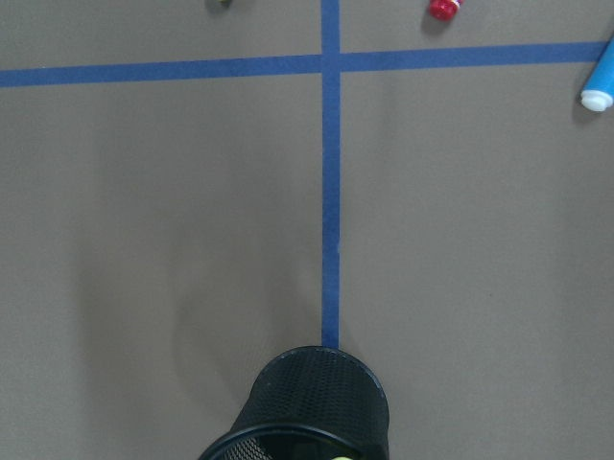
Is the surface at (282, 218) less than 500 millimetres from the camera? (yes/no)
Yes
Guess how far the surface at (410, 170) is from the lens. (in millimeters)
245
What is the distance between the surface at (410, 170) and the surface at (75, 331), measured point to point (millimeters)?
225
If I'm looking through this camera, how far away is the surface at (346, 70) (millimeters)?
245
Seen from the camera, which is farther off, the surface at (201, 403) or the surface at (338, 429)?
surface at (201, 403)
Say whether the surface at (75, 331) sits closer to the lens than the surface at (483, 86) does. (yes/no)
No
